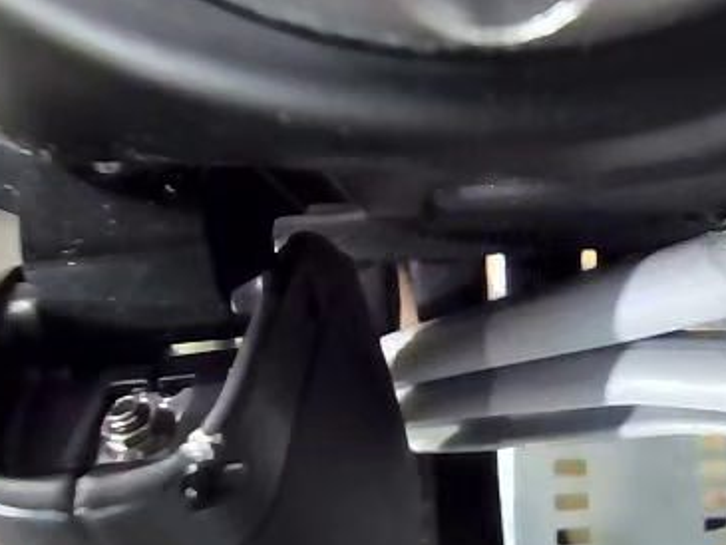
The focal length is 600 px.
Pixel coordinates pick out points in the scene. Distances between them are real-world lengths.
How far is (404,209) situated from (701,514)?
23.9 cm

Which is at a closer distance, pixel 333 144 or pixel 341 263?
pixel 333 144

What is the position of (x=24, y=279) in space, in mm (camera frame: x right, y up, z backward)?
(-36, -1, -69)

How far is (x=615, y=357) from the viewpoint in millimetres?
69

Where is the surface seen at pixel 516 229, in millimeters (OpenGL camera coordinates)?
(17, 5, -66)

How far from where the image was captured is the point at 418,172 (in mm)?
54

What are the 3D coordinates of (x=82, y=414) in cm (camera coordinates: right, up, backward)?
(-2.9, -1.5, -6.5)

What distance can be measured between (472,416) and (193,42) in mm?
61

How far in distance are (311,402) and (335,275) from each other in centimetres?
1.5

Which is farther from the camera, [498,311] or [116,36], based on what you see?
[498,311]

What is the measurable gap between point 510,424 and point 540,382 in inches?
0.42

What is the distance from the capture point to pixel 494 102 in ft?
0.158

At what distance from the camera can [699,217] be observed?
60 millimetres

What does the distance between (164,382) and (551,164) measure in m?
0.045

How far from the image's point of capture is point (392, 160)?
0.052 meters

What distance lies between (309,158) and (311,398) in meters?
0.024

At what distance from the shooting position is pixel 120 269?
0.213ft

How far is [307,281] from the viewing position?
65 millimetres

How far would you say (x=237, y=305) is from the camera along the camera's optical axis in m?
0.064

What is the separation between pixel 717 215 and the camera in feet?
0.193

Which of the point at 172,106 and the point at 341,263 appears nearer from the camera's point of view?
the point at 172,106
